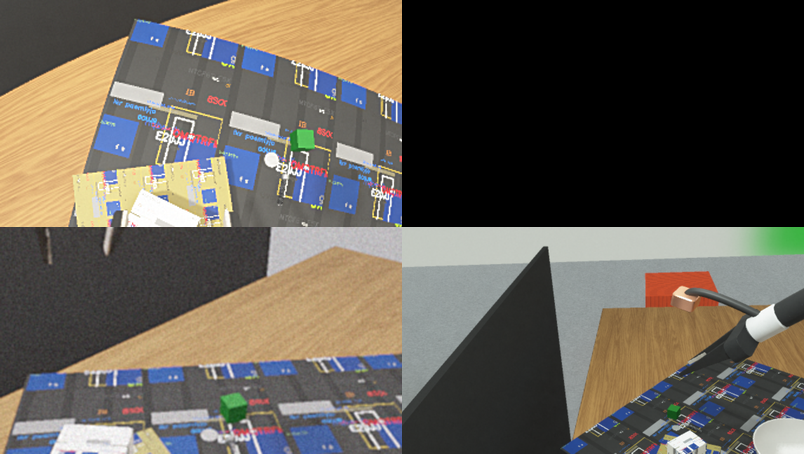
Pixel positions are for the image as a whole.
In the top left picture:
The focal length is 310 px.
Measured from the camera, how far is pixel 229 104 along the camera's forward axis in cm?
43.2

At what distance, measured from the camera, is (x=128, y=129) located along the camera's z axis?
0.403 m

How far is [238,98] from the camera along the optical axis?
437mm

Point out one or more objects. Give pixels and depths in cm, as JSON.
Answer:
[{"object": "box", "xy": [161, 226], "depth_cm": 27.4}, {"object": "block", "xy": [302, 139], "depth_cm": 40.3}, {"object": "bolt", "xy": [283, 185], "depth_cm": 39.7}, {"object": "coin", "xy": [271, 160], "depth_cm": 41.3}, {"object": "book", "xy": [168, 183], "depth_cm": 35.3}]

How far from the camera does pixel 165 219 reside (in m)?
0.277

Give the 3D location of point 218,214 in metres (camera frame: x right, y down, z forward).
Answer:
(0.022, 0.119, 0.349)

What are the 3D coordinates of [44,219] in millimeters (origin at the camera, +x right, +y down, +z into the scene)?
(-207, 137, 351)

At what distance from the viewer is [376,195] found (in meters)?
0.420

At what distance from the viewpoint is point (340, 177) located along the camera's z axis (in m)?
0.420

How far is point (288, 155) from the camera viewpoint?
0.420m

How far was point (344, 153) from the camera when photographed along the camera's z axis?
1.423 feet
